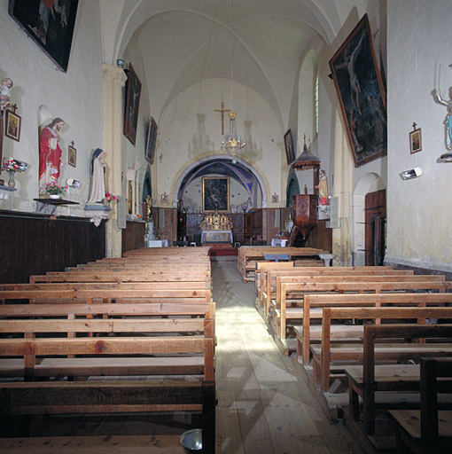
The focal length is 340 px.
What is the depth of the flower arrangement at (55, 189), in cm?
538.7
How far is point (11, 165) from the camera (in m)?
4.37
